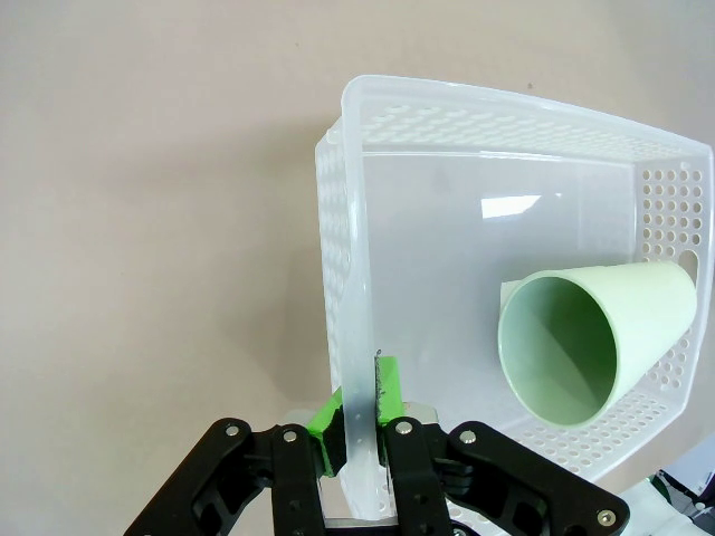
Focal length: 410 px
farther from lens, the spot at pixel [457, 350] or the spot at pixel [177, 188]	The spot at pixel [457, 350].
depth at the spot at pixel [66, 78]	7.2 in.
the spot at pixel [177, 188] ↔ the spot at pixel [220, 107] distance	2.0 in.
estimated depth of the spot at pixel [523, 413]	11.0 in.
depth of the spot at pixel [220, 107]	8.2 in.
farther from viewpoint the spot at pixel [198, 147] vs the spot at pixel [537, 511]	The spot at pixel [198, 147].
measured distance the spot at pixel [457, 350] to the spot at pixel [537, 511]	7.2 in.
